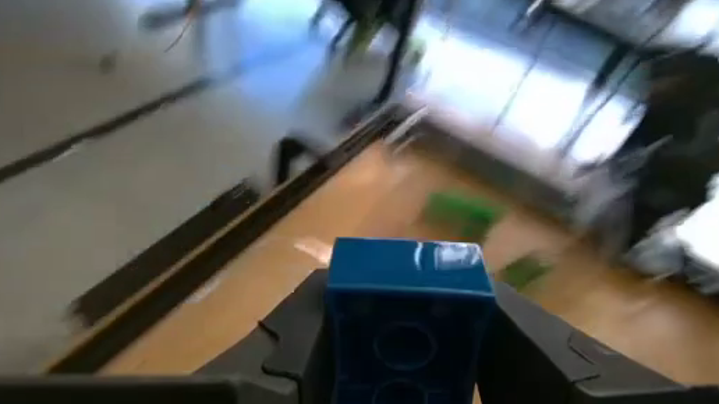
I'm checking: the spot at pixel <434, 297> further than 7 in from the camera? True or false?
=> False.
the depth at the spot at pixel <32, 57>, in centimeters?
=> 217.0 cm, roughly.
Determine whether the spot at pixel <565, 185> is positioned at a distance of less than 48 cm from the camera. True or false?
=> False.
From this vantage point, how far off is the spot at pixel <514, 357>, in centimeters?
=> Roughly 7.5 cm from the viewpoint.
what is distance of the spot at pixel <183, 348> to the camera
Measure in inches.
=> About 15.2 in from the camera.
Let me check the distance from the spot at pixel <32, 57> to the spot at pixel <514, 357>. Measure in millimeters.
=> I get 2725 mm.
